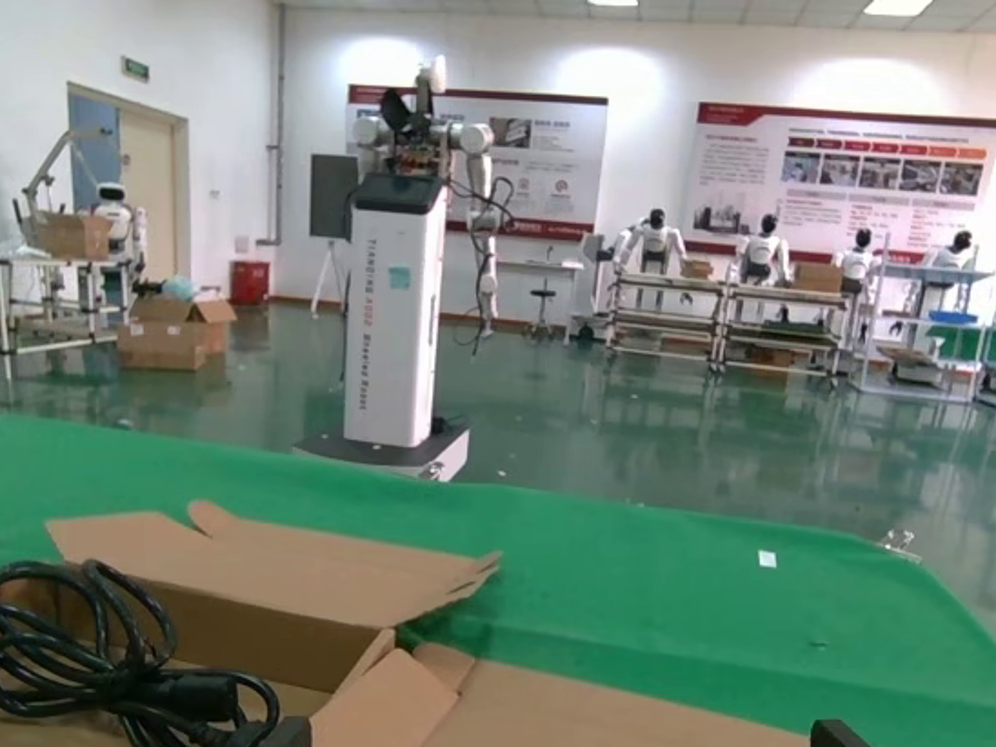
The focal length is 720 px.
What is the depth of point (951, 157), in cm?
584.5
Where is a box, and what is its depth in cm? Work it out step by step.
Location: (173, 335)
Edges: (121, 331), (226, 335)
Apparent size = sqrt((226 - 121)^2 + (335 - 331)^2) = 105 px
Actual size: about 69.7 cm
Depth = focal length * actual size / apparent size = 720 * 69.7 / 105 = 477.9 cm
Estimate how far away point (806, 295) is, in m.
5.693
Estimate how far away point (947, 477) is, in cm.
373.8
